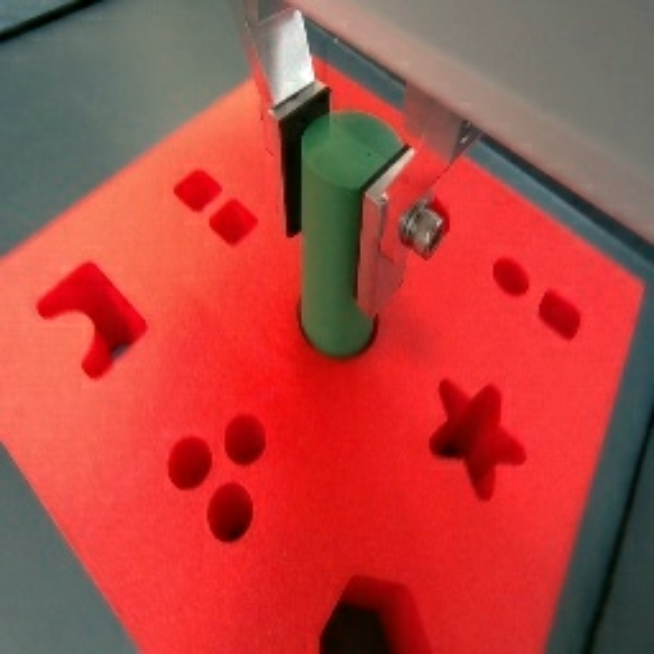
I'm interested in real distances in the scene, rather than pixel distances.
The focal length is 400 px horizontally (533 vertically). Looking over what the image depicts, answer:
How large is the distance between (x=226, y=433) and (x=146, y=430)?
28 mm

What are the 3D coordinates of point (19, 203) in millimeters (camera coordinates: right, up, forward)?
(-191, 59, 251)

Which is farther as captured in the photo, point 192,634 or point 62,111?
point 62,111

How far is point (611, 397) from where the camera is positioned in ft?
0.55

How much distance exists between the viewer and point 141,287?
169mm

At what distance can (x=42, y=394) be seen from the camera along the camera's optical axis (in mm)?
145

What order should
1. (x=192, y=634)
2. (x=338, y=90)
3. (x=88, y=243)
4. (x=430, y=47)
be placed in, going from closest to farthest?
(x=430, y=47), (x=192, y=634), (x=88, y=243), (x=338, y=90)

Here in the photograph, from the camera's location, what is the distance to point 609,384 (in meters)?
0.17

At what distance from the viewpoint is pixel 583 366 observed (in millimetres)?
172

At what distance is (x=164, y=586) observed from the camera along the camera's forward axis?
0.400 ft

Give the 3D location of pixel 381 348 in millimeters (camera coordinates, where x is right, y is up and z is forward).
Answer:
(26, -7, 167)

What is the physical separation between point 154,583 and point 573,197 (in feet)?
1.09

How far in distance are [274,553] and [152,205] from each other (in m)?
0.13

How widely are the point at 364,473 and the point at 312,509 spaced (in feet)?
0.07

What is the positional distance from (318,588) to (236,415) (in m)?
0.05

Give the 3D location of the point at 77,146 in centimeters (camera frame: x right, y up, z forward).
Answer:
(-17.0, 9.5, 27.7)

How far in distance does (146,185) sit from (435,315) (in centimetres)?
14.7

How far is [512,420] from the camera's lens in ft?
0.52

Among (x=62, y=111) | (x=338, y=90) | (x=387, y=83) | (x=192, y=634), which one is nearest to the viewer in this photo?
(x=192, y=634)

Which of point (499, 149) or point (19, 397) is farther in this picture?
point (499, 149)

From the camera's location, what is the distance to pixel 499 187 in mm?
220

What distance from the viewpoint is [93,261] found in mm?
173

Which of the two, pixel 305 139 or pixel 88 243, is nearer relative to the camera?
pixel 305 139
